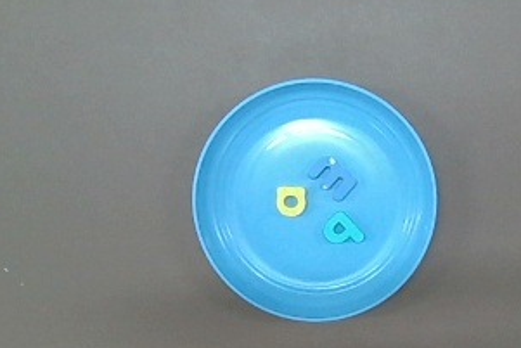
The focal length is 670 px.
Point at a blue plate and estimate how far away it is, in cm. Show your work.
Location: (314, 189)
Edges: (228, 113), (401, 286)
Apparent size = √((401 − 228)² + (286 − 113)²) = 245 px
Physical size ≈ 19.7 cm
Distance from the camera = focal length × physical size ÷ apparent size = 670 × 19.7 ÷ 245 = 53.9 cm
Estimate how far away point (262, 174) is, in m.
0.552
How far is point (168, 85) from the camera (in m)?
0.553
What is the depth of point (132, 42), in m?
0.548
